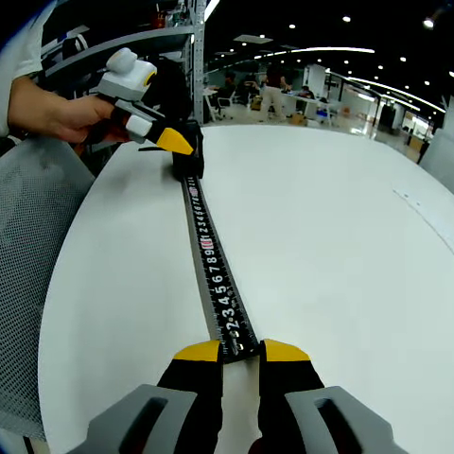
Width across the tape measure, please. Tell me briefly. That'd be about 2.8 centimetres.
